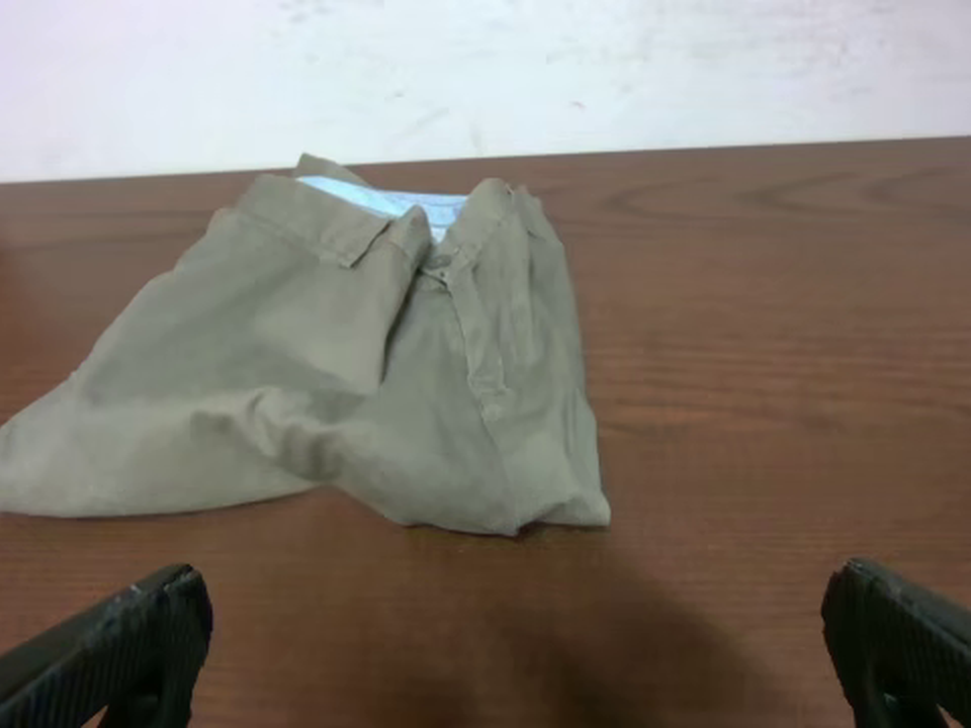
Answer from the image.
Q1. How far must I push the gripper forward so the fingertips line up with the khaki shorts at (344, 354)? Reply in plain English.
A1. Measured along the approach axis, the fingertips are short of the khaki shorts by 228 mm.

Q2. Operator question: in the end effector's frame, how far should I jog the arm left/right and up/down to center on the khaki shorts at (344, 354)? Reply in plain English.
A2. Aligning the claw with the khaki shorts at (344, 354) in the gripper frame takes 87 mm left and 69 mm down.

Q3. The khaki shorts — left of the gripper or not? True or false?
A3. true

